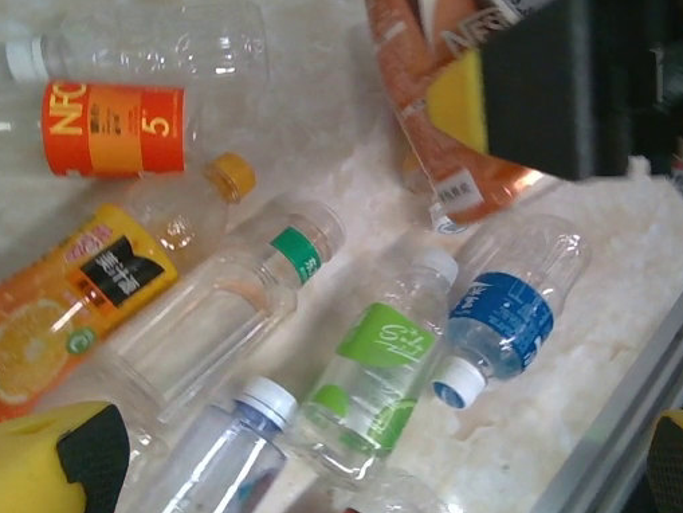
How big is the gap between the gripper tips and the blue-label bottle at 506,316 (meters)? No need to be exact. Answer in a sentence.
The gap between the jaw tips and the blue-label bottle at 506,316 is about 0.26 meters.
What left-right shift would put the TCP in line with the orange NFC bottle at 112,129 (meters)? No need to be exact. Answer in a sentence.
Centering the tool tip on the orange NFC bottle at 112,129 calls for a sideways translation of 0.16 meters to the left.
Can you tell me the distance from the gripper's fingers to the orange juice bottle at 70,301 (meters)? No need to be exact. Answer in a sentence.
The Euclidean distance from the gripper fingertips to the orange juice bottle at 70,301 is 0.23 meters.
If the gripper moves 0.08 meters in the direction it points, is it still short of the green-label bottle at 372,368, or not? Return a boolean.
true
